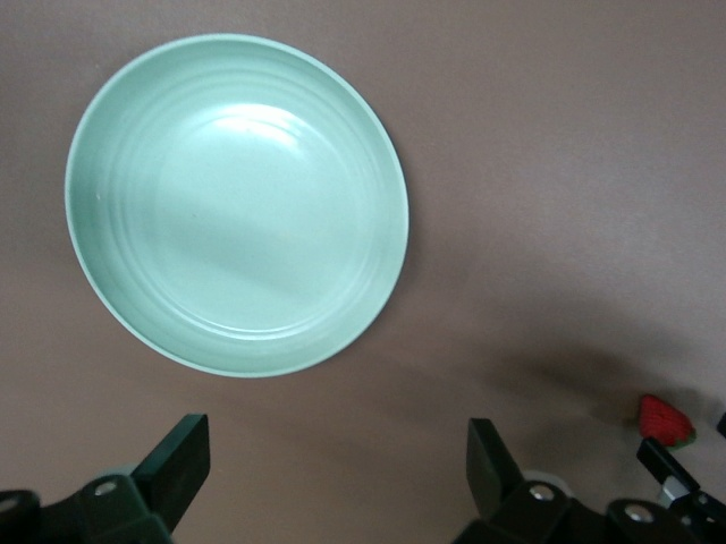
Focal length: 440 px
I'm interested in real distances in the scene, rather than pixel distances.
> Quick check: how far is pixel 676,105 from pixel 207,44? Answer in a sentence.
Pixel 207,44 lies at a distance from pixel 676,105 of about 0.273 meters.
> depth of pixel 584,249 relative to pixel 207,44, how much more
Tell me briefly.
The extra depth of pixel 584,249 over pixel 207,44 is 0.054 meters.
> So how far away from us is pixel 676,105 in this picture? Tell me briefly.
From the lens, pixel 676,105 is about 0.261 meters away.
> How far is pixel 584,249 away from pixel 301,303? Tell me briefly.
Straight-line distance, pixel 584,249 to pixel 301,303: 0.188 meters.
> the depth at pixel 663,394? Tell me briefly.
Pixel 663,394 appears at a camera distance of 0.315 meters.
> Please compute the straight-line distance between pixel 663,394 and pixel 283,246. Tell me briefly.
Pixel 663,394 and pixel 283,246 are 0.289 meters apart.
